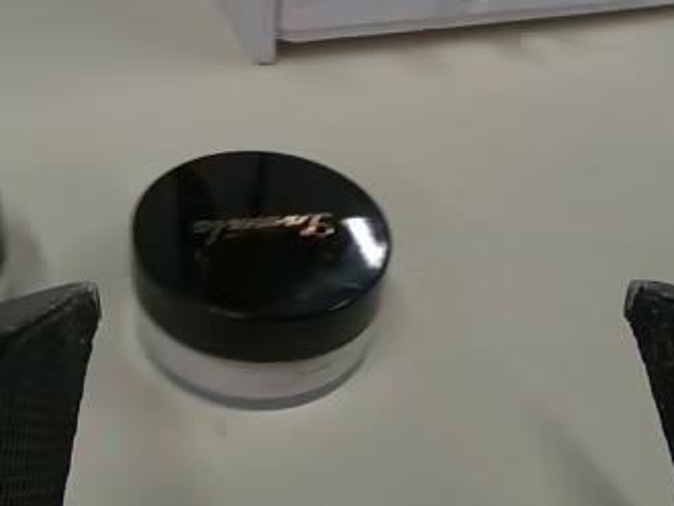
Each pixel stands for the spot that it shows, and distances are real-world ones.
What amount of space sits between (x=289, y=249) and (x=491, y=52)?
0.156 m

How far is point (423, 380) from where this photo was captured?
169 millimetres

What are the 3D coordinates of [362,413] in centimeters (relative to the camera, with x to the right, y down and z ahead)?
(0.5, 3.1, 16.1)

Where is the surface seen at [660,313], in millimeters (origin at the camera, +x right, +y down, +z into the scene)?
(38, 7, 98)

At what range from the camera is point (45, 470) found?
0.082 m

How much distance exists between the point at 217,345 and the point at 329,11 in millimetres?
136

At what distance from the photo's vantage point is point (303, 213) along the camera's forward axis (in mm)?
164

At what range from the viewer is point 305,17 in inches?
9.65

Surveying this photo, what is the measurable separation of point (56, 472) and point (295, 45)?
0.206 m

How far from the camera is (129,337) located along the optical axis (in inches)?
6.68

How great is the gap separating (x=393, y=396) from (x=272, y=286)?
3.7 centimetres

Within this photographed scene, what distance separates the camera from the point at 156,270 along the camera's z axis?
15.0cm

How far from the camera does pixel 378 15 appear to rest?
0.841ft

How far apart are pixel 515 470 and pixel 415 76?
0.485 feet

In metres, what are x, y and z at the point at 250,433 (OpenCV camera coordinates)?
(-0.017, 0.034, 0.155)

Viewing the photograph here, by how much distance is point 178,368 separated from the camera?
0.157 meters

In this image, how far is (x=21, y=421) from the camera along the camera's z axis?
0.244ft
